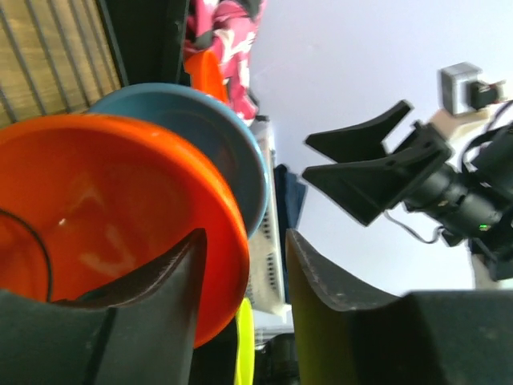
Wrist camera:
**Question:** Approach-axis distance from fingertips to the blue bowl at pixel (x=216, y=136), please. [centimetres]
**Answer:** 5.7 cm forward.

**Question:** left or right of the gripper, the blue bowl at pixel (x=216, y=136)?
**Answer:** left

